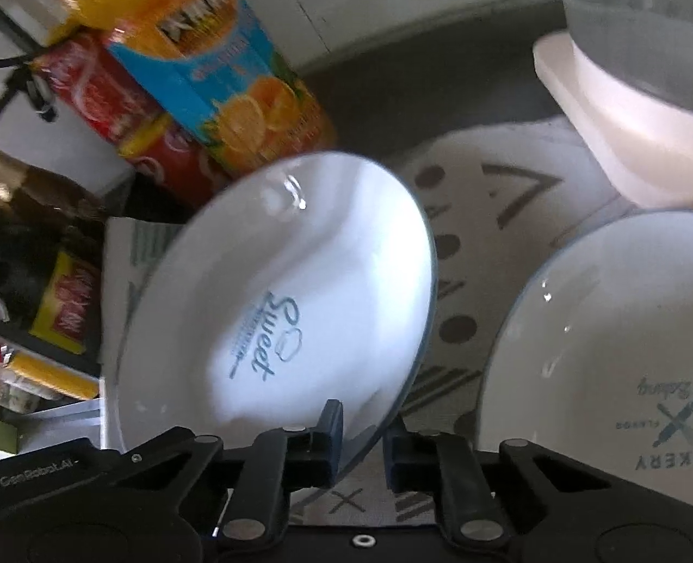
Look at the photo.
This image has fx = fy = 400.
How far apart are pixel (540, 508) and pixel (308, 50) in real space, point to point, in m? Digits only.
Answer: 0.311
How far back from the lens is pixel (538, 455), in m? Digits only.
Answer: 0.074
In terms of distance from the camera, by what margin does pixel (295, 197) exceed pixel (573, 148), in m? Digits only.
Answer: 0.043
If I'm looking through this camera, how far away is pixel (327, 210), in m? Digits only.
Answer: 0.226
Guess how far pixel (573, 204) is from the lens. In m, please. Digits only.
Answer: 0.180
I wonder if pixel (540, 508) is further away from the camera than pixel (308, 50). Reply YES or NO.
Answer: NO
